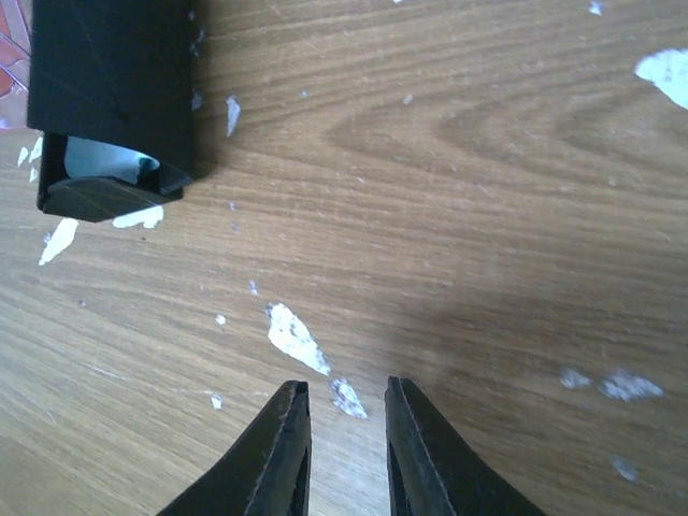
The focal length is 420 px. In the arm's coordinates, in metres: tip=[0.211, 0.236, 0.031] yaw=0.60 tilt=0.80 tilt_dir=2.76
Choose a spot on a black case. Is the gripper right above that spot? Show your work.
Black case: at (111, 59)
Where the gripper would land: (388, 392)
Error right in the image ~ -0.065 m
Error up in the image ~ 0.096 m
Image right, in the arm's axes = (cos(yaw), sin(yaw)) = (cos(0.60), sin(0.60)) = (0.825, 0.565)
Image up, in the arm's axes = (-sin(yaw), cos(yaw)) = (-0.565, 0.825)
Move = error right * image right + error up * image up = -0.065 * (0.825, 0.565) + 0.096 * (-0.565, 0.825) = (-0.108, 0.042) m
New position = tip + move = (0.211, 0.236) + (-0.108, 0.042) = (0.103, 0.278) m
Length of the move = sqrt((-0.108)**2 + 0.042**2) = 0.116 m
Lined up (within 0.02 m)? 0.116 >= 0.02, so no
